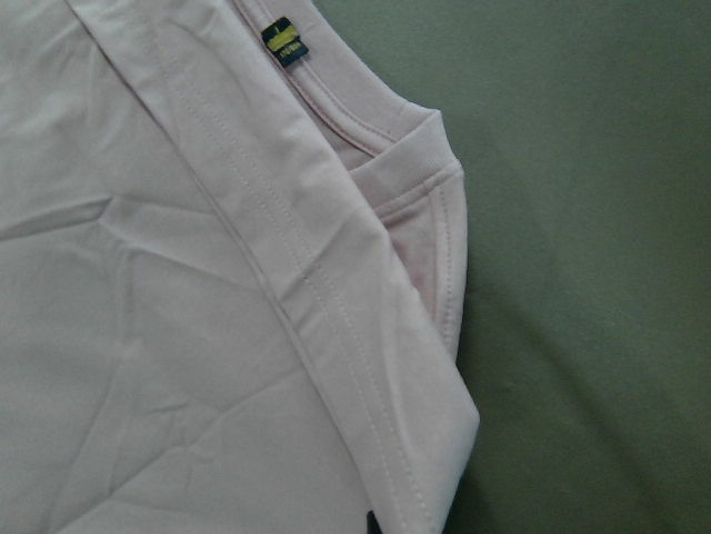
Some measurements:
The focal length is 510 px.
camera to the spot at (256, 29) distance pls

~7.5 inches.

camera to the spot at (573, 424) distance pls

~6.9 inches.

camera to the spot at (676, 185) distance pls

~7.0 inches.

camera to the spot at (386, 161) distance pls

~7.2 inches.

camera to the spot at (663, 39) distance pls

~7.1 inches.

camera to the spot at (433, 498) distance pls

~6.1 inches.

